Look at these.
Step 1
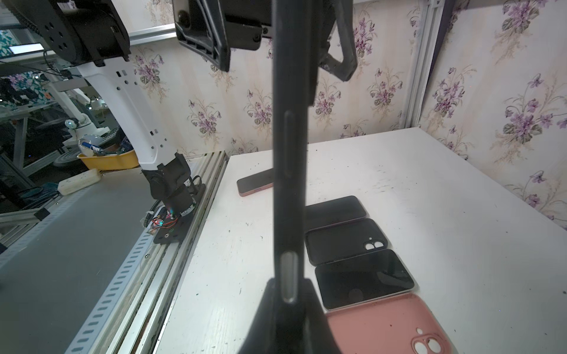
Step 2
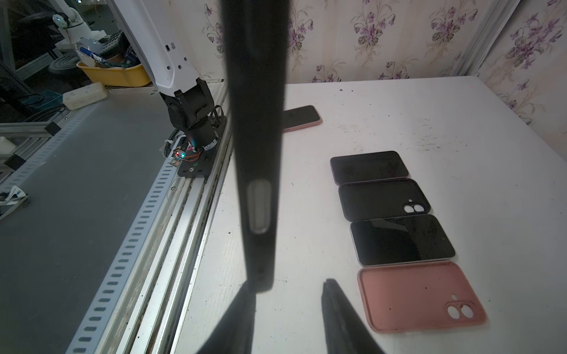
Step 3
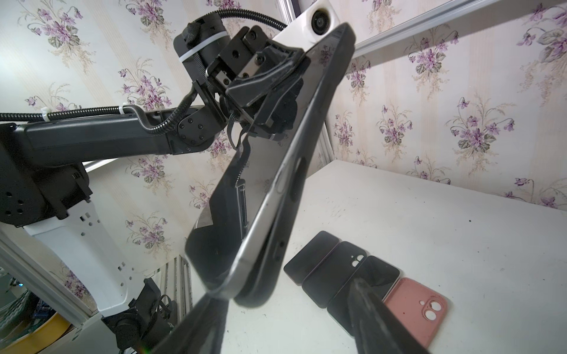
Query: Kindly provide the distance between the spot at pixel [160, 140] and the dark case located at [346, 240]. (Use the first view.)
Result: roughly 42.6 cm
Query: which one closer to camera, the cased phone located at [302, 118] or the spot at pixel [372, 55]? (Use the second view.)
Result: the cased phone located at [302, 118]
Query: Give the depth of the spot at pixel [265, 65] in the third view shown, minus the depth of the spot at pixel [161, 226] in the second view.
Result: -18.4 cm
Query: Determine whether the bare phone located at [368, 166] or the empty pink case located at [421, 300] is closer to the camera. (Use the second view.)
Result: the empty pink case
